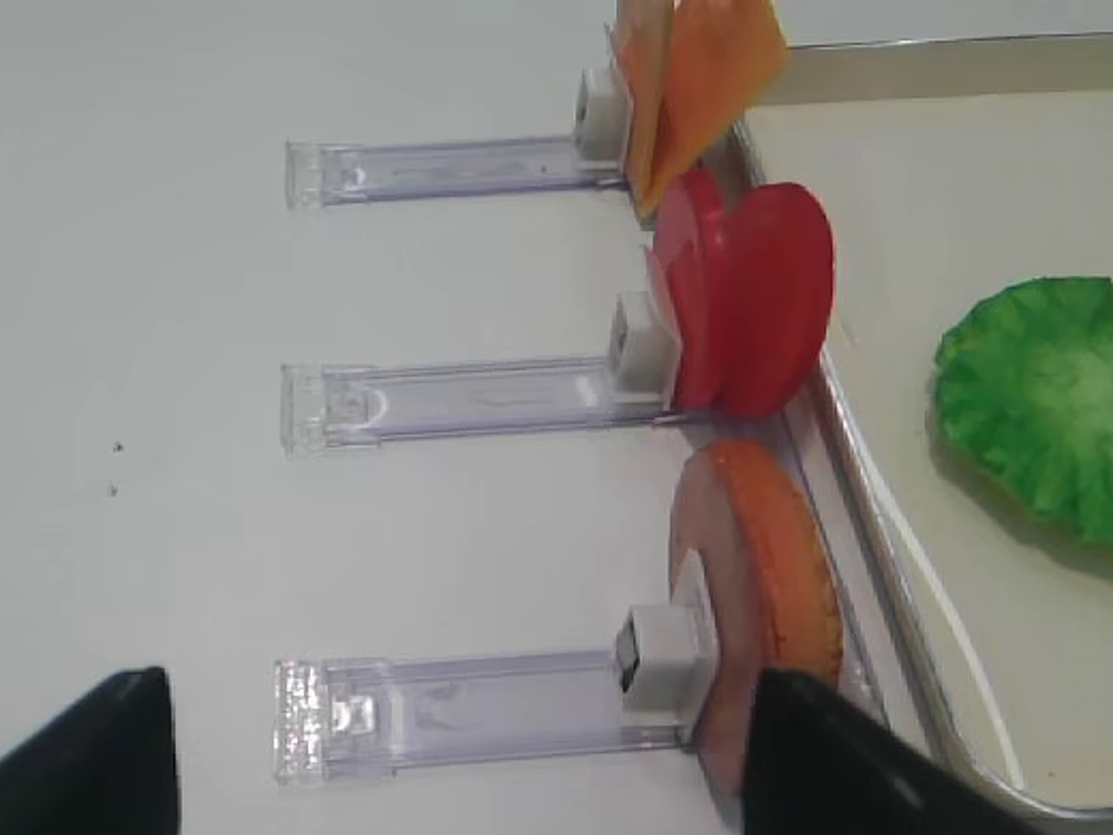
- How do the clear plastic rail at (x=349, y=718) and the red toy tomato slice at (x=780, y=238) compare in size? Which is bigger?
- The clear plastic rail.
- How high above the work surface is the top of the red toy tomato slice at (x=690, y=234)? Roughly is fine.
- 0.08m.
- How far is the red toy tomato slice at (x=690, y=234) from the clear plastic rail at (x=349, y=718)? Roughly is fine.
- 0.19m.
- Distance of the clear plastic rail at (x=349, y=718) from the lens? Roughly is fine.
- 0.33m.
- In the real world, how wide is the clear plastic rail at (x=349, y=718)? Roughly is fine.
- 0.03m.
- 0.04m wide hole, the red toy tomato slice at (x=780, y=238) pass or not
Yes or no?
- Yes.
